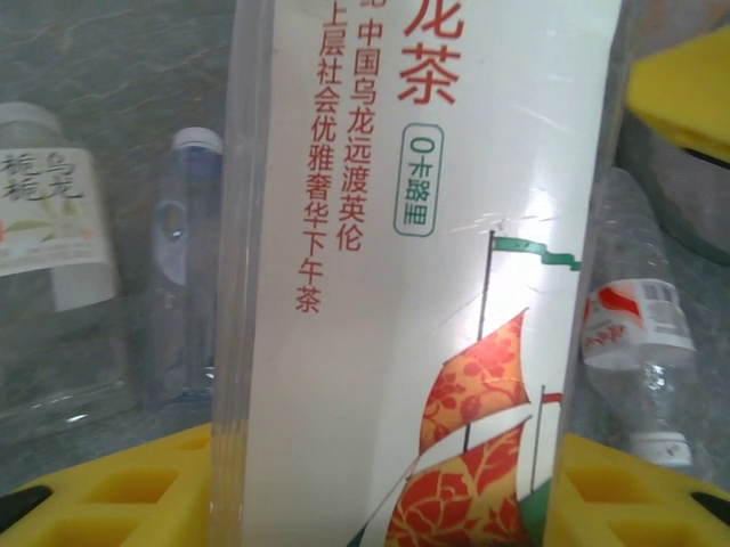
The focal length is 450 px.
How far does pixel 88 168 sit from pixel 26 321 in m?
0.096

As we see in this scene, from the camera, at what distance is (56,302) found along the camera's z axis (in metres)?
0.265

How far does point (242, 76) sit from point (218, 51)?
39.1 cm

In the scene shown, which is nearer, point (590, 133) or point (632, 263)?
point (590, 133)

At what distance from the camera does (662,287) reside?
1.032 feet

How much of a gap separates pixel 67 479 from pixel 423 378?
52 millimetres

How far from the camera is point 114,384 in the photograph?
254mm

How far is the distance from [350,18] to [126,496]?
0.237ft

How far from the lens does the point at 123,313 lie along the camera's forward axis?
272 mm

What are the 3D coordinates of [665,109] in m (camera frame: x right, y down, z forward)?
(0.105, -0.057, 0.153)

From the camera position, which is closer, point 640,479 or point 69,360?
point 640,479

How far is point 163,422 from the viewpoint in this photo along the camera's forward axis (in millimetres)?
252

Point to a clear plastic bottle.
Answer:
[422,285]

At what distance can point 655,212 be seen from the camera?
436 mm

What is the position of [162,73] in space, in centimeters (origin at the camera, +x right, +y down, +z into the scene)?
(-16.1, -16.4, 36.3)

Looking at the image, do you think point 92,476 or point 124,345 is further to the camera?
point 124,345

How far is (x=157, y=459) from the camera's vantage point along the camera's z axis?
68 millimetres

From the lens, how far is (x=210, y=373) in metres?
0.227
